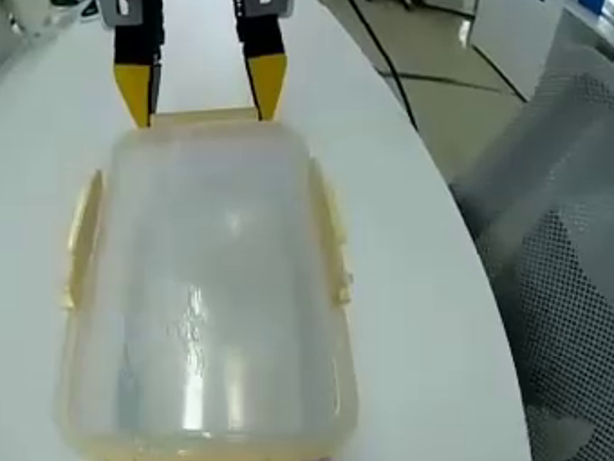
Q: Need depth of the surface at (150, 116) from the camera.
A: 20.1 cm
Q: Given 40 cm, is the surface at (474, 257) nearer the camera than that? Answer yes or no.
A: yes
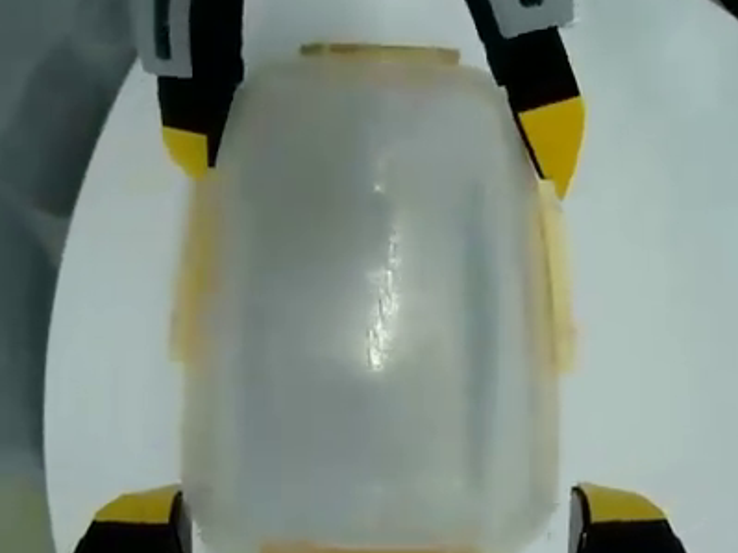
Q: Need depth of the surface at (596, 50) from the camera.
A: 25.0 cm
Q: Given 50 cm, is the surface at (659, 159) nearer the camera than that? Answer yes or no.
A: yes
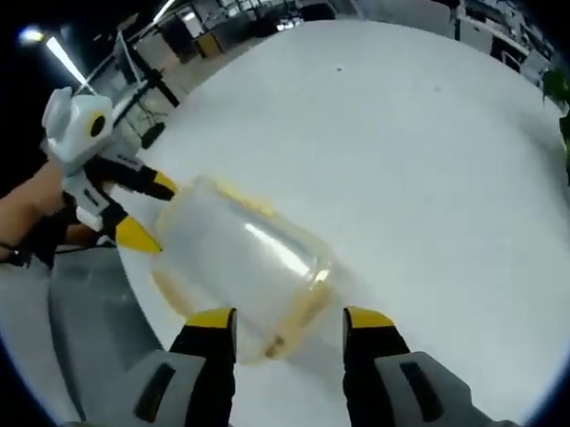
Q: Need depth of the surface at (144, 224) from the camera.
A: 32.1 cm
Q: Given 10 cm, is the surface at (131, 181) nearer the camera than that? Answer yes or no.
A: no
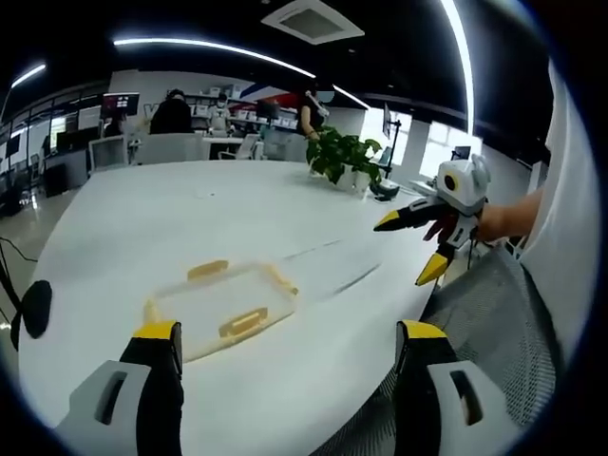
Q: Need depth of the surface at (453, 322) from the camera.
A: 24.1 cm
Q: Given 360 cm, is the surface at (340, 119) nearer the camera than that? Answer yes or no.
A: no
